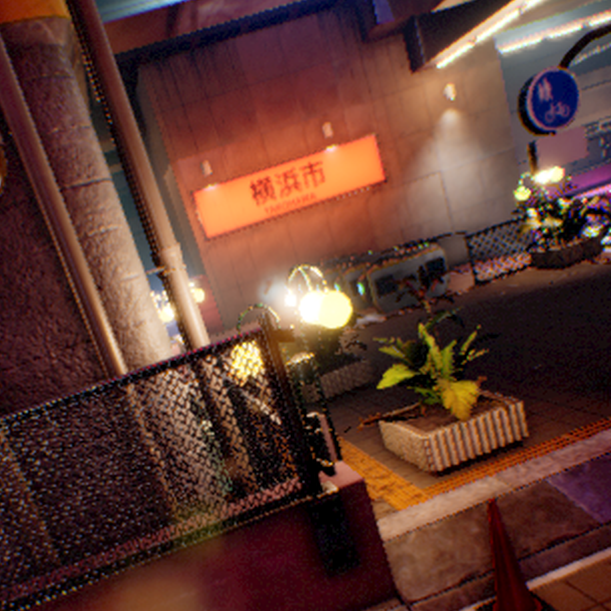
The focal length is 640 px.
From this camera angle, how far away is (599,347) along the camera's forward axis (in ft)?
28.4

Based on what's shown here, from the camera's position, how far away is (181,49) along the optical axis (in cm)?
2368

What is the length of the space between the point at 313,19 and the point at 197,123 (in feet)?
16.9

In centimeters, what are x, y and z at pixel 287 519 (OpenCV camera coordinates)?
(-13, 148, 423)

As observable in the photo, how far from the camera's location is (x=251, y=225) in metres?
22.9

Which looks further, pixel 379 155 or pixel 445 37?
pixel 379 155

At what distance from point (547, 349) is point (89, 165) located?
662 centimetres

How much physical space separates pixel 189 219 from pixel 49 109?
57.3 ft

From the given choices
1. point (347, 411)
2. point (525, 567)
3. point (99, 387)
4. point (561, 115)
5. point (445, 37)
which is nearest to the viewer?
point (99, 387)

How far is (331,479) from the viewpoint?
14.8ft

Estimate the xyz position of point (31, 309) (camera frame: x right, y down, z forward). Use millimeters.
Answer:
(-2251, 47, 5141)

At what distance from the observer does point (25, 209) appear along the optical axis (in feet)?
16.8

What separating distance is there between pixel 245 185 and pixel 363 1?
682cm

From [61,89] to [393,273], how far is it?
1166cm

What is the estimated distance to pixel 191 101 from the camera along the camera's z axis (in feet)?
73.8

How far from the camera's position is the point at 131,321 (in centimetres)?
540

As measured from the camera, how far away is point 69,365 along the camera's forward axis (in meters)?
5.23

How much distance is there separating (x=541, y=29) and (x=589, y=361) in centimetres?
3218

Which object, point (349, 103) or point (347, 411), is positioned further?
point (349, 103)

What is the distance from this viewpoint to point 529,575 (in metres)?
4.42

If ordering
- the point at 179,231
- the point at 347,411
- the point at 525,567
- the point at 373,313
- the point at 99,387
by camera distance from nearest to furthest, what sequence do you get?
the point at 99,387
the point at 525,567
the point at 347,411
the point at 373,313
the point at 179,231

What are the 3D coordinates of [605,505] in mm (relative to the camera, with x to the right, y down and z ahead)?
(2280, 1554, 4919)

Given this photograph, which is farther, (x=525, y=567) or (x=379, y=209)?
(x=379, y=209)
